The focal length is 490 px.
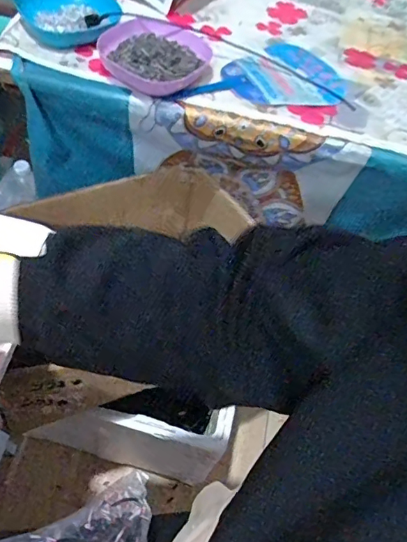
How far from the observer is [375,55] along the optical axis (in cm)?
84.8

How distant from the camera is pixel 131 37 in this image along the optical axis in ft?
2.436

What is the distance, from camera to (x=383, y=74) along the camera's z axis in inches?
32.08

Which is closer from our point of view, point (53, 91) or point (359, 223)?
point (53, 91)

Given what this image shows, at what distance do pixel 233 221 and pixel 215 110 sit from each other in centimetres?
18.2

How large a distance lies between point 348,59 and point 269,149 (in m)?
0.213

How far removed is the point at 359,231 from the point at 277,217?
12.7 centimetres

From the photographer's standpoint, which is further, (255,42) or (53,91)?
(255,42)

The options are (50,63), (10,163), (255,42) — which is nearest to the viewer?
(50,63)

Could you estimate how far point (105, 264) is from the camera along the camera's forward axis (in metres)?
0.367

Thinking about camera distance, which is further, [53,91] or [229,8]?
[229,8]

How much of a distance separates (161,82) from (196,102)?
53 mm

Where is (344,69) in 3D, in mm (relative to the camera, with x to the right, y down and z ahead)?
(191, -277, 800)

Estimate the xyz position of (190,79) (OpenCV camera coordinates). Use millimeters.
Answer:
(-26, -249, 719)

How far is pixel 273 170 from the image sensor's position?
77.6cm

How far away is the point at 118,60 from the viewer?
0.694 m

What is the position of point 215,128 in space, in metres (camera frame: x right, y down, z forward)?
(0.008, -0.182, 0.707)

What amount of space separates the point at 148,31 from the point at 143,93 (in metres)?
0.114

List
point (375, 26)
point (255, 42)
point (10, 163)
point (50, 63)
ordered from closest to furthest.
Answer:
point (50, 63) → point (255, 42) → point (375, 26) → point (10, 163)

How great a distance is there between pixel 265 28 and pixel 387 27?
0.204 meters

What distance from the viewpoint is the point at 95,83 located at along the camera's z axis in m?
0.695

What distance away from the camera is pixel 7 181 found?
3.329 ft

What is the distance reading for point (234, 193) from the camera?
84.7 cm
